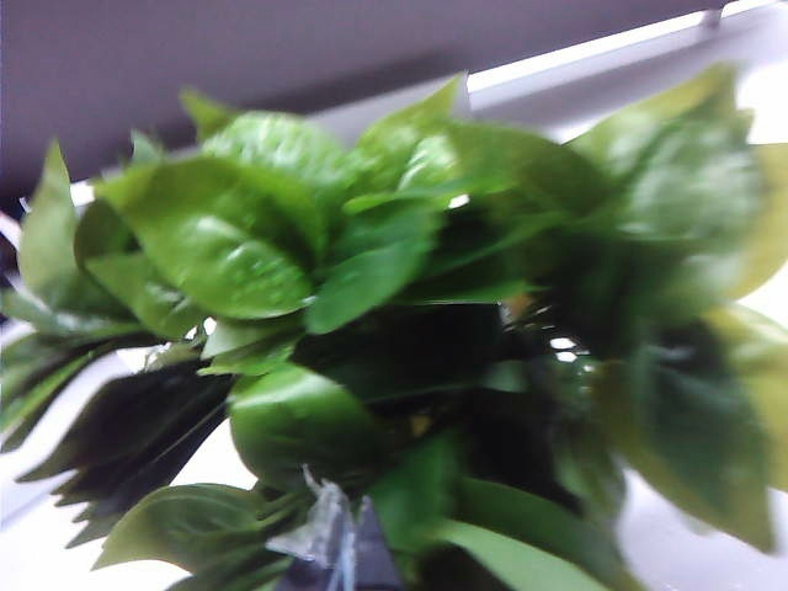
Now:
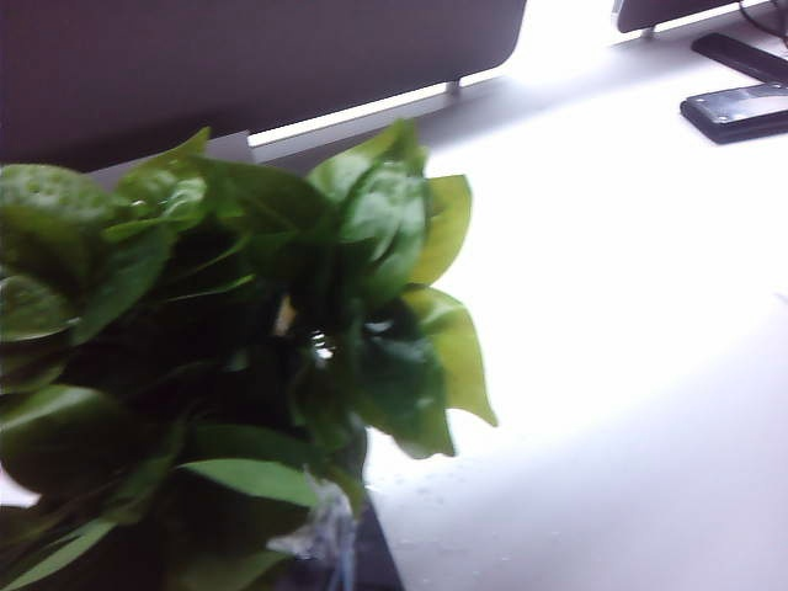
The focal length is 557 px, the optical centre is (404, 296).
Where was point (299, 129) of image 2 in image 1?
[525, 71]
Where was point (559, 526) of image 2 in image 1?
out of view
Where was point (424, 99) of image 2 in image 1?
[675, 32]
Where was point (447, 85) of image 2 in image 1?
[705, 15]
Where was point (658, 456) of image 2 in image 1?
out of view
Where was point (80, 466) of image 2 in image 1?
[307, 464]
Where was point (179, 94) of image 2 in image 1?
[404, 31]
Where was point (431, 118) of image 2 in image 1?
[684, 54]
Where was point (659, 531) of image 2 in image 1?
out of view
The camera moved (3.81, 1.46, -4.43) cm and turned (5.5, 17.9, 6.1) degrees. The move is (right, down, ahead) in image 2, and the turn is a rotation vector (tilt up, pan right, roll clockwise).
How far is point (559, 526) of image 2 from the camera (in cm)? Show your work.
In image 1: out of view, so can't triangulate
Depth ≈ 40.1 cm
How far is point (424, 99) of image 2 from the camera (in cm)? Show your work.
In image 1: (675, 32)
Lens distortion: small
With the camera's turn undone = (675, 32) rotated by (-5.5, -17.9, -6.1) degrees = (454, 99)
Disparity in x = 454 - 424 = 30 px
Pixels from centre = 454 - 404 = 50 px
Depth = (focal length × move right - pixels from centre × move ahead) / disparity = (557 × 3.81 - 50 × (-4.43)) / 30 = (2122.17 - (-221.5)) / 30 = 2343.67 / 30 = 78.1 cm
